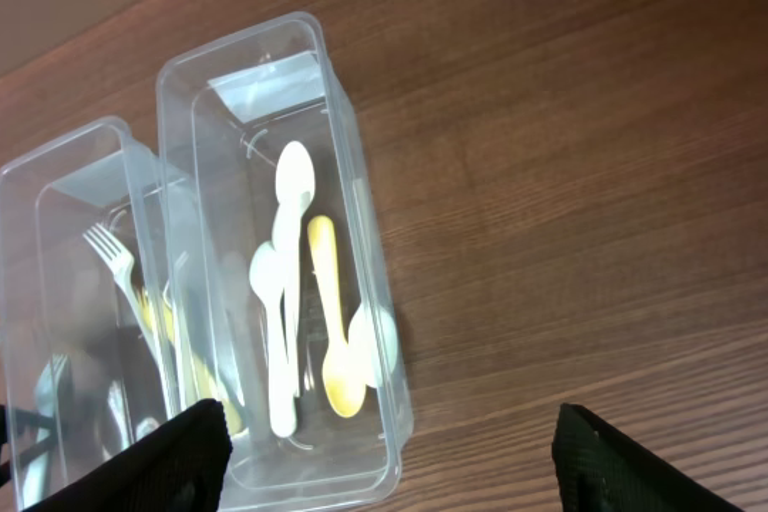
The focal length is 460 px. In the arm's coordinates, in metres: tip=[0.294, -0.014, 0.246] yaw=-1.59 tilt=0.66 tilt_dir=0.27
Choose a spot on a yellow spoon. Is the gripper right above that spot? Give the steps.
Yellow spoon: pixel (344, 386)
Where the gripper would land: (467, 370)
Offset right in the image ≈ -0.091 m
Offset up in the image ≈ -0.013 m
Image right, in the arm's axes = (cos(yaw), sin(yaw)) = (cos(-1.59), sin(-1.59)) = (-0.019, -1.000)
Image up, in the arm's axes = (-sin(yaw), cos(yaw)) = (1.000, -0.019)
Move = offset right * image right + offset up * image up = -0.091 * (-0.019, -1.000) + (-0.013) * (1.000, -0.019) = (-0.011, 0.091) m
New position = tip + move = (0.294, -0.014) + (-0.011, 0.091) = (0.283, 0.077) m
Length of the move = sqrt((-0.011)^2 + 0.091^2) = 0.092 m
Lined up (within 0.02 m)? 0.092 >= 0.02, so no
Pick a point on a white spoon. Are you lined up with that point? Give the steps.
White spoon: pixel (266, 270)
Where the gripper would land: (467, 370)
Offset right in the image ≈ -0.166 m
Offset up in the image ≈ 0.079 m
Image right, in the arm's axes = (cos(yaw), sin(yaw)) = (cos(-1.59), sin(-1.59)) = (-0.019, -1.000)
Image up, in the arm's axes = (-sin(yaw), cos(yaw)) = (1.000, -0.019)
Move = offset right * image right + offset up * image up = -0.166 * (-0.019, -1.000) + 0.079 * (1.000, -0.019) = (0.082, 0.164) m
New position = tip + move = (0.294, -0.014) + (0.082, 0.164) = (0.376, 0.150) m
Length of the move = sqrt(0.082^2 + 0.164^2) = 0.183 m
Lined up (within 0.02 m)? 0.183 >= 0.02, so no
